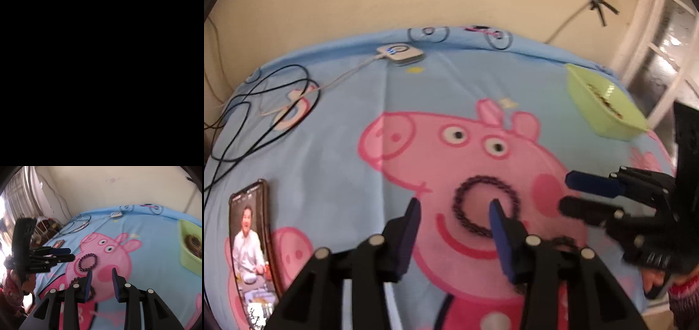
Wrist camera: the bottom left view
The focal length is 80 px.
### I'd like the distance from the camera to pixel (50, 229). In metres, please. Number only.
0.635

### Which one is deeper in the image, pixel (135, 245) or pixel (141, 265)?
pixel (135, 245)

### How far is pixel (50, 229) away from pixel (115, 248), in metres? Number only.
0.734

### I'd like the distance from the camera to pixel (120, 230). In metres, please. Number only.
0.261

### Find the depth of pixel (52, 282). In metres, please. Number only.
0.194

